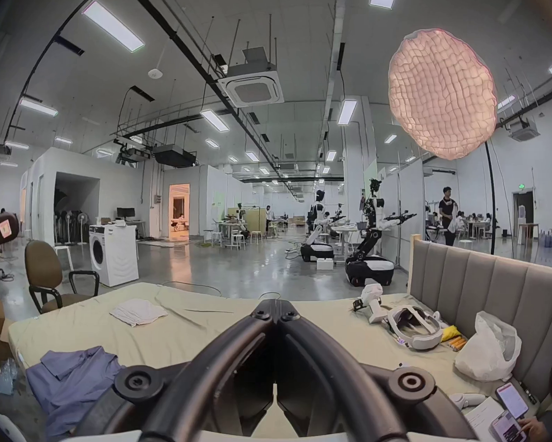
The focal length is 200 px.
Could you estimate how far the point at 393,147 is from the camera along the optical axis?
24.865ft

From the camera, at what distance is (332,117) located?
659.8 centimetres

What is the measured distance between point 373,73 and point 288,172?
17.042ft

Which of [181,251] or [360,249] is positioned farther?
[181,251]

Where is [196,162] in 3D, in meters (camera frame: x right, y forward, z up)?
(-3.321, 7.564, 2.420)

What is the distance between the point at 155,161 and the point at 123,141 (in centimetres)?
184.2

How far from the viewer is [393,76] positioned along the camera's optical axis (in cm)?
97.8

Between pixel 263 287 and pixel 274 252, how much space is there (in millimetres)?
2631

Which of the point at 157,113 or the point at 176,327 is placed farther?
the point at 157,113

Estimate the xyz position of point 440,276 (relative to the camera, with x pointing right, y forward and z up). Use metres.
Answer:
(0.819, 0.738, -0.284)

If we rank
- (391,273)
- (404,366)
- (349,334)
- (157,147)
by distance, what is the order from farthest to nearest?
(157,147), (391,273), (349,334), (404,366)

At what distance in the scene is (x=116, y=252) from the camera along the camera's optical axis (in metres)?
2.14

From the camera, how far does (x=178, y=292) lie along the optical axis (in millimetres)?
1197

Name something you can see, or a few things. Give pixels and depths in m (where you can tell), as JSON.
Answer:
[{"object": "mattress", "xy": [218, 331]}, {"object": "headset", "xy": [413, 326], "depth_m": 0.638}, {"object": "blue shirt", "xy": [70, 378]}, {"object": "white plastic bag", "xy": [490, 346]}, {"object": "headboard", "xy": [486, 288]}, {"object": "white folded cloth", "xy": [139, 311], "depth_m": 0.780}]

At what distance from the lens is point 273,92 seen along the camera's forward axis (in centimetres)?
315.0

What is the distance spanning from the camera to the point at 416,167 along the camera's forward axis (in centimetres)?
239.9

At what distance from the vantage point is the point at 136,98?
16.457ft

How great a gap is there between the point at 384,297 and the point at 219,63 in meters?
6.16
